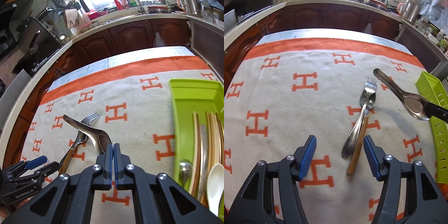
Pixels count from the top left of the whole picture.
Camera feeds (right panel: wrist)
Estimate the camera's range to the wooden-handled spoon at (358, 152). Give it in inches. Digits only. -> 5
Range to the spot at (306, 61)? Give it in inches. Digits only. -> 8
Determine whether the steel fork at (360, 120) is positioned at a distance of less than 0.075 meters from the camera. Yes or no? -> no
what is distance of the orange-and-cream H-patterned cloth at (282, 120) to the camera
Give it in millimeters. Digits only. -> 144
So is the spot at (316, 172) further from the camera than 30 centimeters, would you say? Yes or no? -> no
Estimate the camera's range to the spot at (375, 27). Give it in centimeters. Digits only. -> 73
